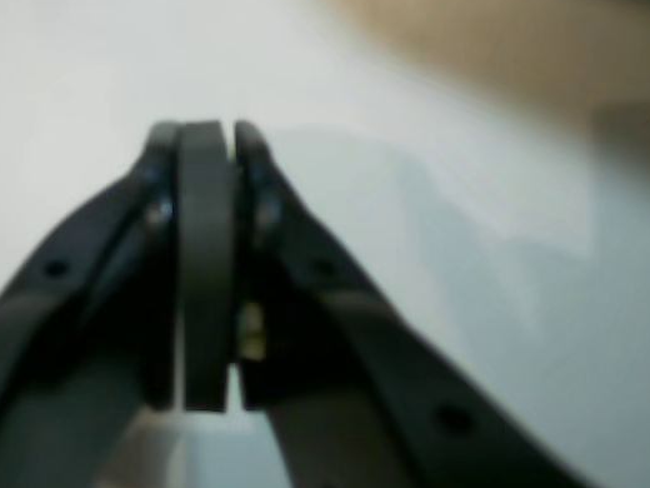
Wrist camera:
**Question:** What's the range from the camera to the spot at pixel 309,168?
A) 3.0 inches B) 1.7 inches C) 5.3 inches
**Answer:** C

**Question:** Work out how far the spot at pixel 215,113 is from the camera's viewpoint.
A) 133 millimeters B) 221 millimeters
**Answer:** A

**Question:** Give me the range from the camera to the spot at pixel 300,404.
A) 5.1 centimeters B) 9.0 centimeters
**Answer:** B

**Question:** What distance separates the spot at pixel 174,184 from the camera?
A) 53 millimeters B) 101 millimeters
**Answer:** B

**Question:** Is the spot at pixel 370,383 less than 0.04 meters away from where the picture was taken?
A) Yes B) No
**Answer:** B

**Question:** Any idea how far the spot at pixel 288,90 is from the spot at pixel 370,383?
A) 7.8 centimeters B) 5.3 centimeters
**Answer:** A

